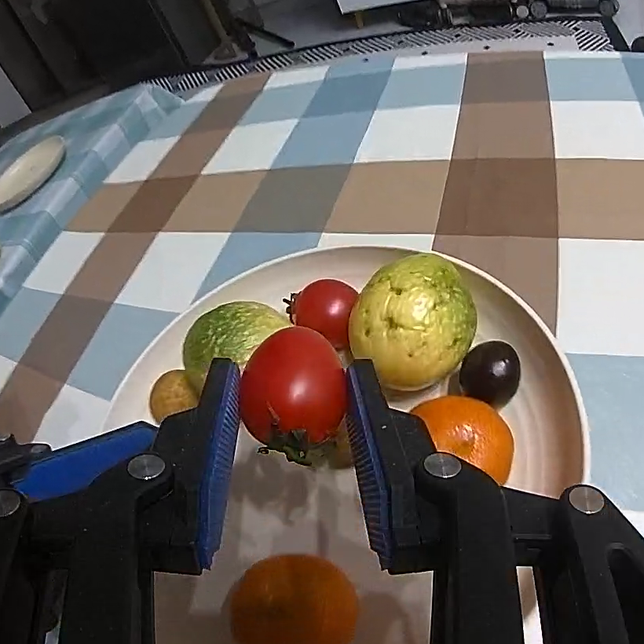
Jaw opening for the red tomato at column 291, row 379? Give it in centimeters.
3
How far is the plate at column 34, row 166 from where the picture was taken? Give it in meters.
0.80
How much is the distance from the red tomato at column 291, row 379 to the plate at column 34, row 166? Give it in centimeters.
86
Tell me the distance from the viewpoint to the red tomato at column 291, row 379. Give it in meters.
0.12
